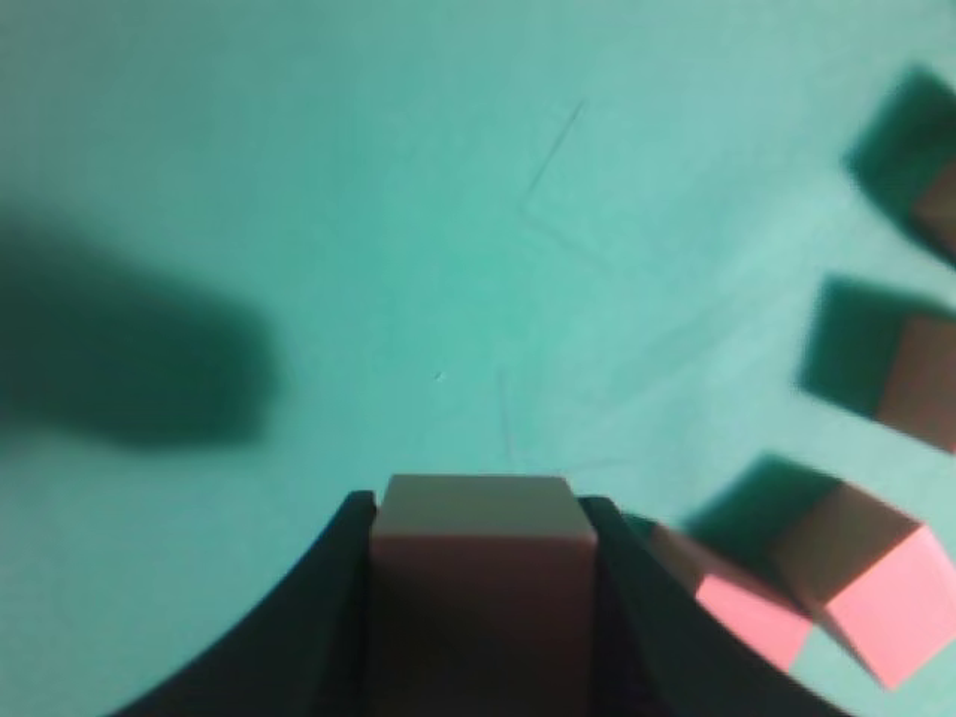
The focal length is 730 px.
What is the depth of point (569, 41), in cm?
17.3
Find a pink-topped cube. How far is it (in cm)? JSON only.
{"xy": [765, 620], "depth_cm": 16.6}
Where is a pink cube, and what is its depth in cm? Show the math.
Location: (868, 568)
Edges: (828, 627), (927, 528)
Apparent span = √((927 − 828)² + (627 − 528)²) = 140 px
True span ≈ 3.2 cm
Depth = focal length × true span / apparent span = 730 × 3.2 / 140 = 16.7 cm
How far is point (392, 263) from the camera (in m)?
0.175
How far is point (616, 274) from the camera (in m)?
0.182
